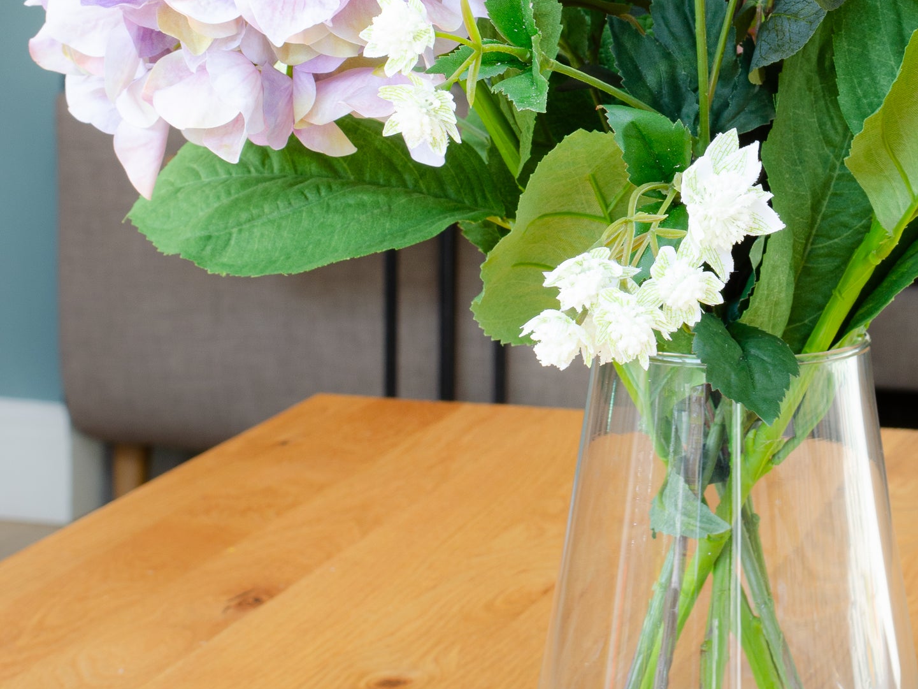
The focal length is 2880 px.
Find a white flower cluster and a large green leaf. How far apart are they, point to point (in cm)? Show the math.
White flower cluster: at (673, 276), depth ≈ 114.4 cm
Large green leaf: at (312, 204), depth ≈ 123.3 cm
Offset in the image plane ≈ 15.7 cm
Depth offset = 123.3 - 114.4 = 8.9 cm
Total distance = √(offset in the image plane² + depth offset²) = √(15.7² + 8.9²) = 18.0 cm
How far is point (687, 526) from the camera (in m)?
1.21
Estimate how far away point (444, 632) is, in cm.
142.9
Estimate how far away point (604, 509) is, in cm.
122.7
